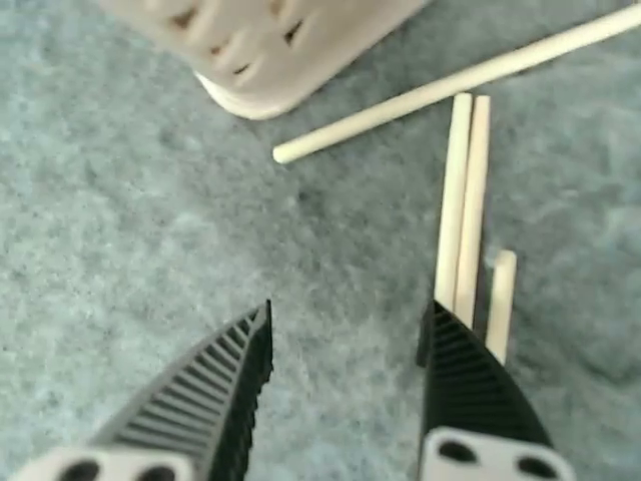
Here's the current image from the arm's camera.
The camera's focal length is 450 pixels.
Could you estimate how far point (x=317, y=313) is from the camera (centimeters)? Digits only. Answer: 16
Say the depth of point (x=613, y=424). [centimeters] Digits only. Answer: 14
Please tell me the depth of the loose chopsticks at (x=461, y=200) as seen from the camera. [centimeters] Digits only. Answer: 14
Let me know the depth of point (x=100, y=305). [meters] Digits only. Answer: 0.17
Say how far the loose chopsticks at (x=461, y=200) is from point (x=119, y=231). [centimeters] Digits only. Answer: 12
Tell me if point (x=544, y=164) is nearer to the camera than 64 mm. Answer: No.
